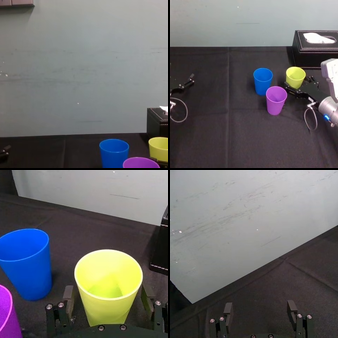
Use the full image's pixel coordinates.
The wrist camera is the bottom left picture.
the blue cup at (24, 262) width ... 5.8 cm
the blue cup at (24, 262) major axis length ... 9.2 cm
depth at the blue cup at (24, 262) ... 17.2 cm
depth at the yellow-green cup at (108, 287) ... 18.9 cm
